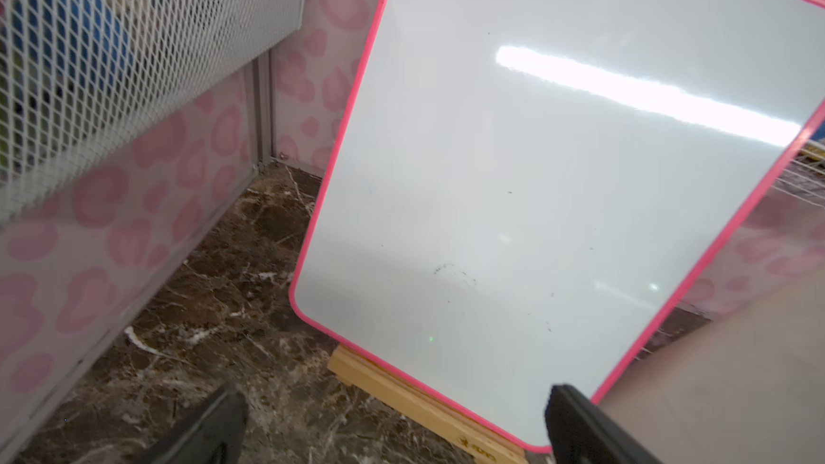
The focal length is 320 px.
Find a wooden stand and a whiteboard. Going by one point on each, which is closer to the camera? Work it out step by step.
Wooden stand: pixel (499, 454), depth ≈ 27.0 cm
Whiteboard: pixel (591, 91), depth ≈ 20.3 cm
Depths: 20.3 < 27.0
Closer: whiteboard
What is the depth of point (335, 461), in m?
0.289
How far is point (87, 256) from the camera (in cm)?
31.0
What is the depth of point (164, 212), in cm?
38.9
